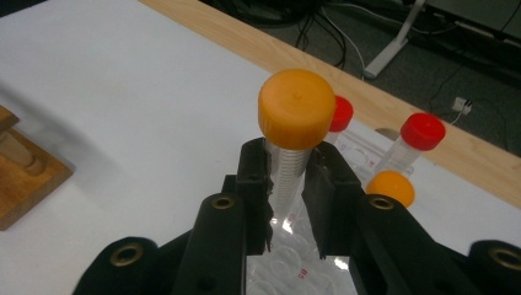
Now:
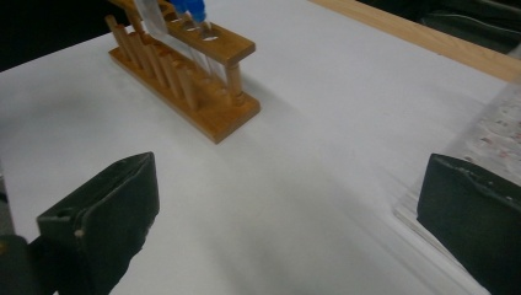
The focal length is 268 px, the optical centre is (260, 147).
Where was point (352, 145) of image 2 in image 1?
[174, 208]
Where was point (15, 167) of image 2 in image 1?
out of view
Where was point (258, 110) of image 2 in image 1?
[68, 173]
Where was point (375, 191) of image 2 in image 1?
hidden
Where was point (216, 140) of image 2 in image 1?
[3, 226]
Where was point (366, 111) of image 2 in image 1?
[199, 159]
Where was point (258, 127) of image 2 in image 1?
[68, 196]
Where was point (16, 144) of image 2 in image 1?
out of view
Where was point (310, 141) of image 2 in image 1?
[127, 209]
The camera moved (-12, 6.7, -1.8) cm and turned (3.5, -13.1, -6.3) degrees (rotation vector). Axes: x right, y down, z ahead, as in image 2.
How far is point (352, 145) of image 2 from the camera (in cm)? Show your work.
In image 1: (174, 208)
Lens distortion: small
With the camera's turn undone = (174, 208) rotated by (-3.5, 13.1, 6.3) degrees = (230, 216)
Disparity in x = 230 - 352 = -122 px
Pixels from centre = 230 - 260 = -30 px
Depth = (focal length * move right - pixels from centre * move ahead) / disparity = (268 * (-12) - (-30) * (-1.8)) / (-122) = (-3216 - 54) / (-122) = -3270 / (-122) = 26.8 cm
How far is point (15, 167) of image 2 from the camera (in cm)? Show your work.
In image 1: out of view, so can't triangulate
Estimated depth: about 27.5 cm
